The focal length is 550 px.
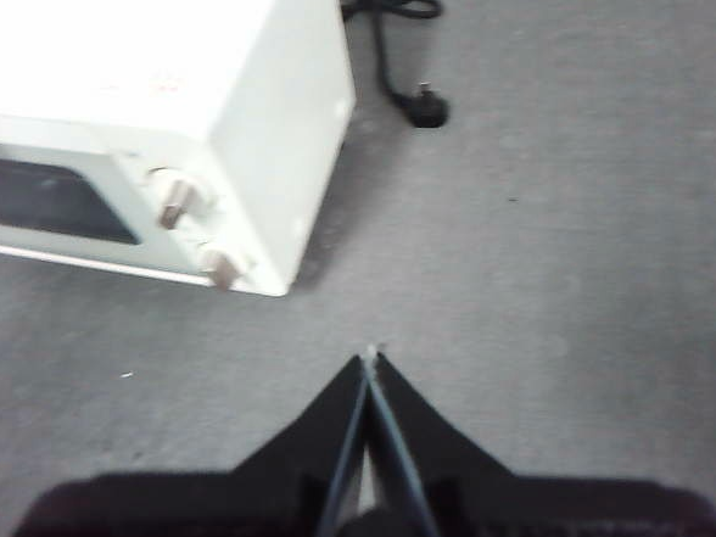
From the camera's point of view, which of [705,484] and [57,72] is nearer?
[57,72]

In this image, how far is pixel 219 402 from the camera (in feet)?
1.333

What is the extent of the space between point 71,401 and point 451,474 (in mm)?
415

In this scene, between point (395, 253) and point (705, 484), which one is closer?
point (705, 484)

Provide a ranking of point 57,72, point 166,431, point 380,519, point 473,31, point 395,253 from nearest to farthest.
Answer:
point 380,519
point 57,72
point 166,431
point 395,253
point 473,31

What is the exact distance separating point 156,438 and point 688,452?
360 mm

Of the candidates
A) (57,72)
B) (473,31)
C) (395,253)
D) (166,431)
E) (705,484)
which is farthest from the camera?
(473,31)

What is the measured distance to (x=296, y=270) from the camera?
0.455 meters

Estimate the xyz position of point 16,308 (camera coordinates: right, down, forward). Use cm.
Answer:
(-28.4, 3.3, 46.7)

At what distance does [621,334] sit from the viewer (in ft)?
1.297

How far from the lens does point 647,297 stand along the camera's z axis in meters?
0.407

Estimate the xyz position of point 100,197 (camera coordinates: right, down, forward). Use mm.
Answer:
(-159, -44, 344)

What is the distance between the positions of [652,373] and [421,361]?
0.522 feet

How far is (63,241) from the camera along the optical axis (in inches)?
16.75

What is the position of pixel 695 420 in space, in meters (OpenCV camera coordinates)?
(0.224, 0.101, 0.361)

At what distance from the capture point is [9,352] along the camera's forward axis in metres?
0.446

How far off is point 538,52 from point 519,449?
393 mm

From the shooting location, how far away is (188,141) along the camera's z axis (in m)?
0.268

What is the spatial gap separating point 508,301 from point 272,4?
10.36 inches

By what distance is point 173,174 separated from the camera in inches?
11.51

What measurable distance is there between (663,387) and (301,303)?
0.879 feet

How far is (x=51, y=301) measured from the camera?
0.467 meters
